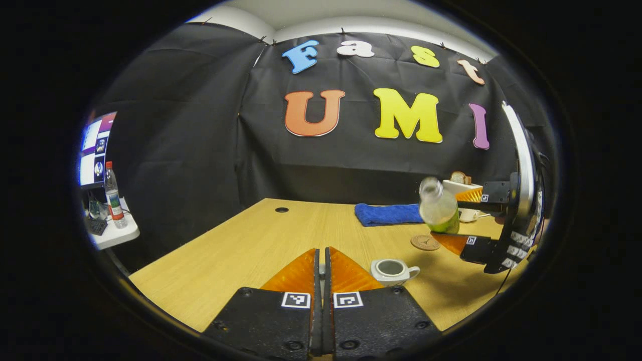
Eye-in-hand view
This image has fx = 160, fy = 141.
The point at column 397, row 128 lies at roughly 63 cm from the camera.
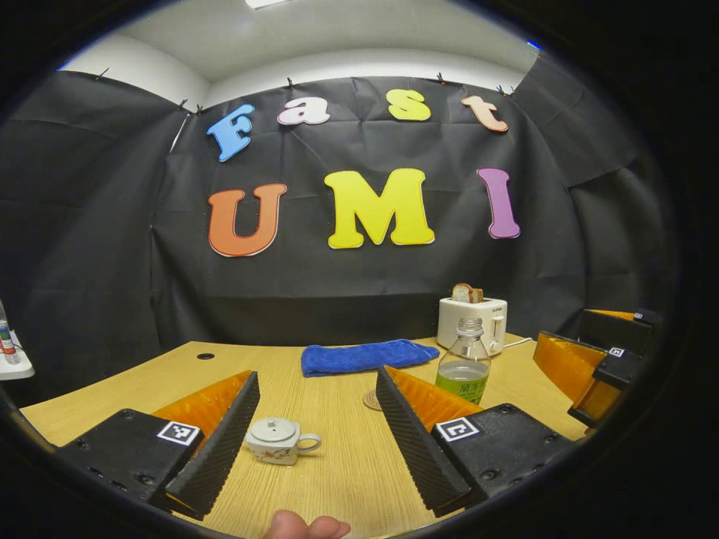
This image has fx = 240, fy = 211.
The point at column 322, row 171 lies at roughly 77 cm from the camera.
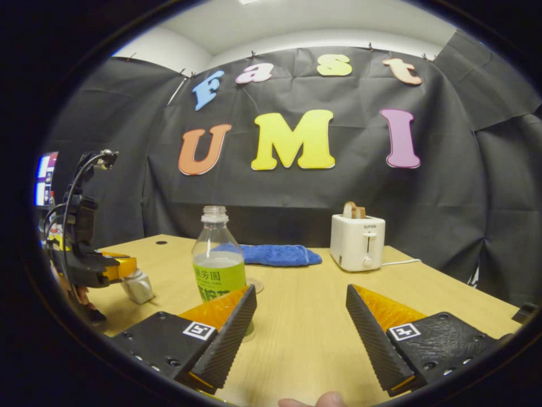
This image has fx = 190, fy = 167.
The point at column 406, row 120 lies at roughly 54 cm from the camera.
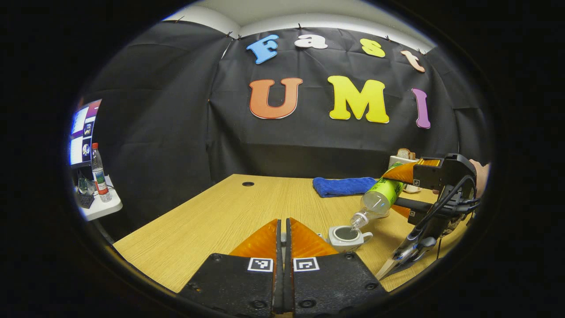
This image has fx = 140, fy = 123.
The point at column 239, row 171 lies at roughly 78 cm from the camera.
